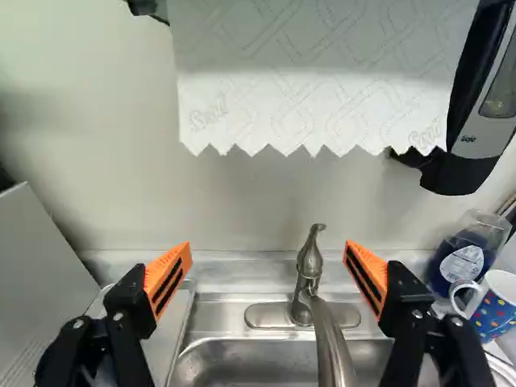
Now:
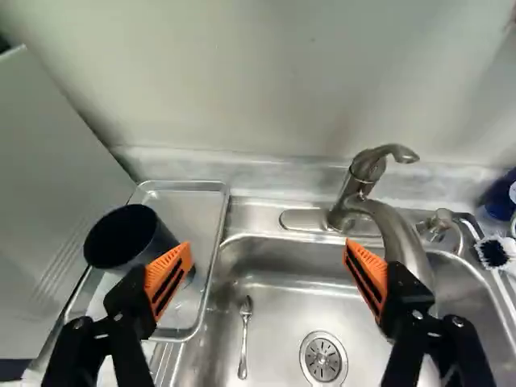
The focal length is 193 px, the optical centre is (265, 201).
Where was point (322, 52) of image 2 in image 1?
[264, 180]
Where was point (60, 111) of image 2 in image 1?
[41, 229]
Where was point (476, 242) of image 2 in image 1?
hidden
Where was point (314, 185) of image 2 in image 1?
[277, 276]
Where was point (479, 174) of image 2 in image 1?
[413, 256]
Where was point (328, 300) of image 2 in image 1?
out of view
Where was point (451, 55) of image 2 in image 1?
[353, 179]
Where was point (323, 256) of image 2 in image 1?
[294, 356]
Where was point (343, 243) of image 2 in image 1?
[309, 338]
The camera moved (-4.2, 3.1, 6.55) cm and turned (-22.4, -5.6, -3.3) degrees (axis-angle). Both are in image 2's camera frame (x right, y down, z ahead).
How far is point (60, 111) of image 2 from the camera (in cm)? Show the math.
Match in image 1: (41, 229)
Lens distortion: too large to triangulate
Depth ≈ 29.4 cm
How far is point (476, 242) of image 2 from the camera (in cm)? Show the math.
Match in image 1: hidden, so can't triangulate
Depth ≈ 40.1 cm
